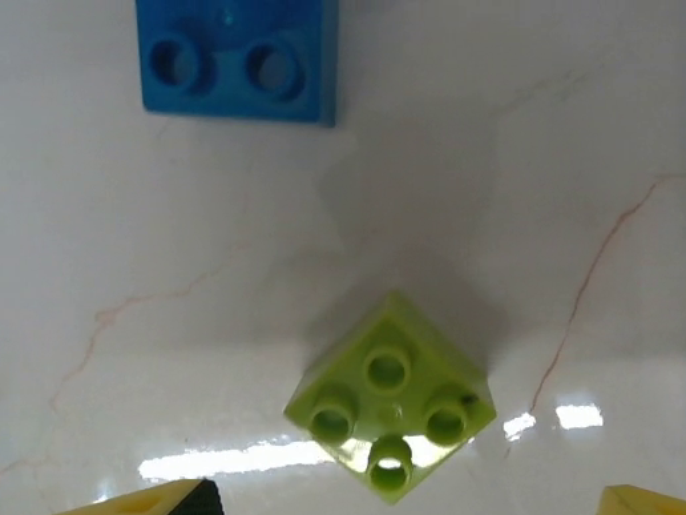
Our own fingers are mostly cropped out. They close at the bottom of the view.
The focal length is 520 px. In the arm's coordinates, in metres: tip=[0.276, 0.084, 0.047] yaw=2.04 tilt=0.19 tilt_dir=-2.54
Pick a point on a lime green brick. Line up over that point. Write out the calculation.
Lime green brick: pixel (392, 397)
Going straight down, the gripper lands at: (409, 467)
Error right in the image: about -0.003 m
Error up in the image: about 0.015 m
Image right, in the arm's axes = (cos(yaw), sin(yaw)) = (cos(2.04), sin(2.04)) = (-0.452, 0.892)
Image up, in the arm's axes = (-sin(yaw), cos(yaw)) = (-0.892, -0.452)
Move = error right * image right + error up * image up = -0.003 * (-0.452, 0.892) + 0.015 * (-0.892, -0.452) = (-0.012, -0.009) m
Target = tip + move = (0.276, 0.084) + (-0.012, -0.009) = (0.264, 0.075) m
Length of the move = sqrt((-0.012)^2 + (-0.009)^2) = 0.015 m
Already lined up (within 0.02 m)? 0.015 < 0.02, so yes
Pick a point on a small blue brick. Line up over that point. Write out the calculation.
Small blue brick: pixel (237, 60)
Going straight down, the gripper lands at: (409, 467)
Error right in the image: about -0.030 m
Error up in the image: about 0.077 m
Image right, in the arm's axes = (cos(yaw), sin(yaw)) = (cos(2.04), sin(2.04)) = (-0.452, 0.892)
Image up, in the arm's axes = (-sin(yaw), cos(yaw)) = (-0.892, -0.452)
Move = error right * image right + error up * image up = -0.030 * (-0.452, 0.892) + 0.077 * (-0.892, -0.452) = (-0.055, -0.062) m
Target = tip + move = (0.276, 0.084) + (-0.055, -0.062) = (0.221, 0.022) m
Length of the move = sqrt((-0.055)^2 + (-0.062)^2) = 0.083 m
Already lined up (within 0.02 m)? 0.083 >= 0.02, so no
